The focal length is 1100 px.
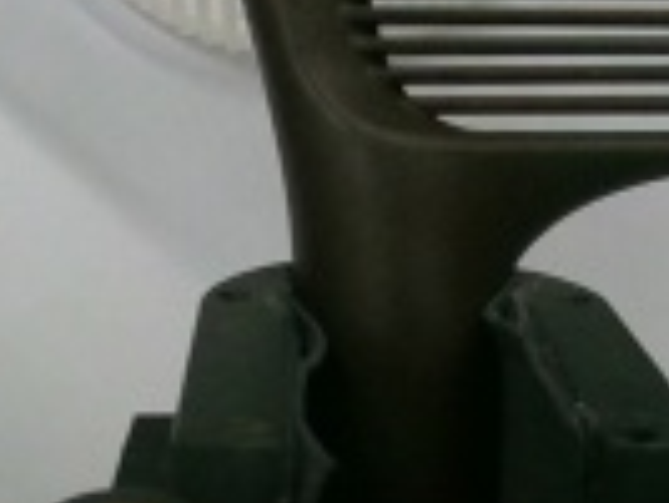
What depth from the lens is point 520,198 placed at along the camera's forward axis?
8.2 cm

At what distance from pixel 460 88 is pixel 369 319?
0.019 metres

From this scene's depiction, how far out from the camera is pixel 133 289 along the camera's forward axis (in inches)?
9.02

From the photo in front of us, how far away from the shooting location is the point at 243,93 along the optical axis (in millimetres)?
263

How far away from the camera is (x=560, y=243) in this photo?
0.808ft

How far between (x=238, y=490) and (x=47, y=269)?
0.173 meters

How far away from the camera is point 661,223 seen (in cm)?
25.3

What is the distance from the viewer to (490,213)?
0.266ft

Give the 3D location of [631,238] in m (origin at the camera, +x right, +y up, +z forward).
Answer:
(0.067, 0.003, 0.249)

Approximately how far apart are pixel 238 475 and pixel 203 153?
0.190 m

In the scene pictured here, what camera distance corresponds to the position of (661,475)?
0.067m

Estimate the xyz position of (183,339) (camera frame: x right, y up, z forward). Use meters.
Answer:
(-0.031, -0.018, 0.223)

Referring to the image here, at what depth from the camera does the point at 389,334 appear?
0.082m

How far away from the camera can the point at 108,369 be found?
21.8 cm

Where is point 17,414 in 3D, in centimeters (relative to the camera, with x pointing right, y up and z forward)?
(-6.2, -3.2, 21.0)
